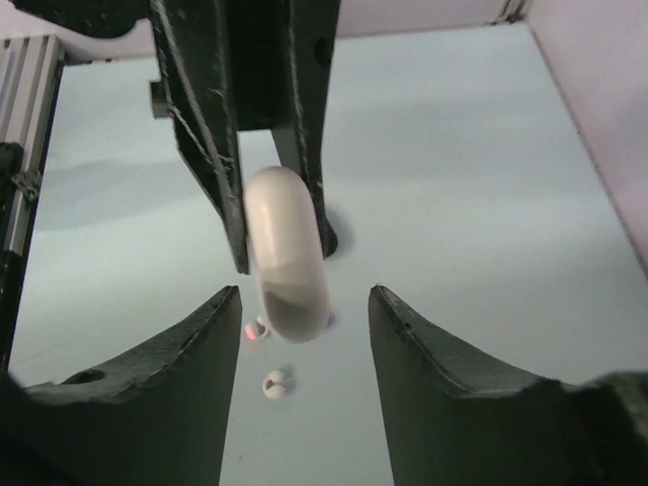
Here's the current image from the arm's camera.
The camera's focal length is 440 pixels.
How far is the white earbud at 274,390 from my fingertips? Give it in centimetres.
Roughly 31.2 centimetres.
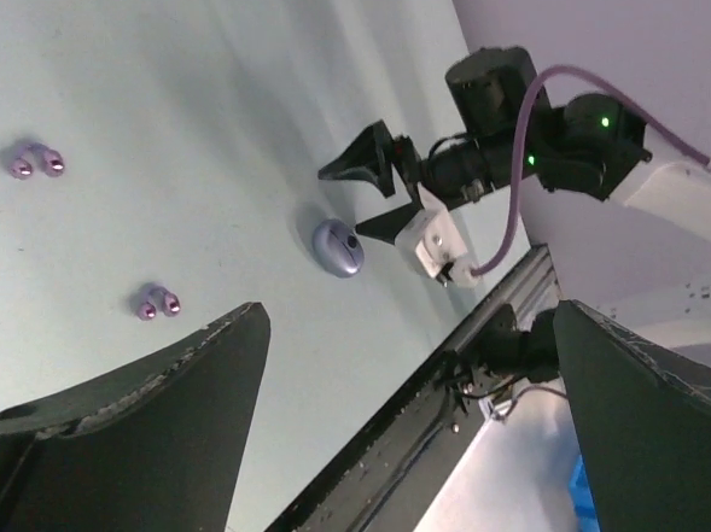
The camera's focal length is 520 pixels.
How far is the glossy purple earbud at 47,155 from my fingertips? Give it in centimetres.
Roughly 31.4 centimetres.
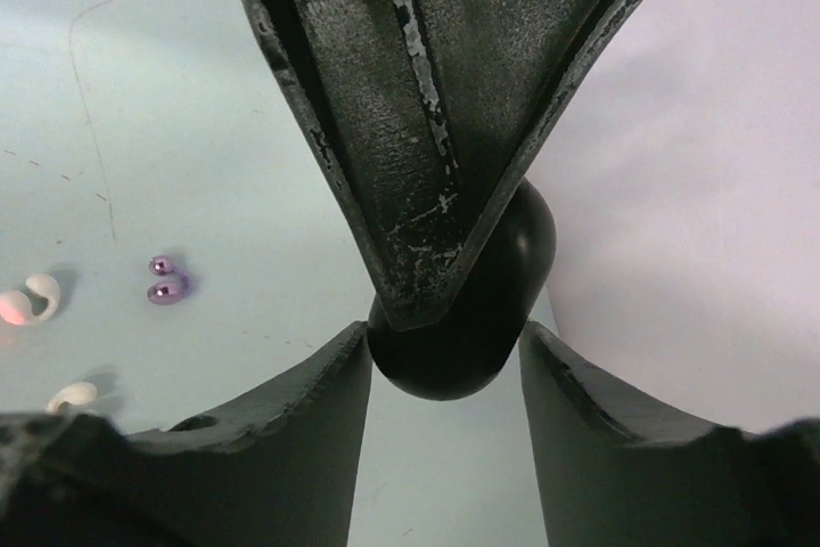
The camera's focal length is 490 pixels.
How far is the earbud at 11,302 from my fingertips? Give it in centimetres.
Roughly 23.8 centimetres.
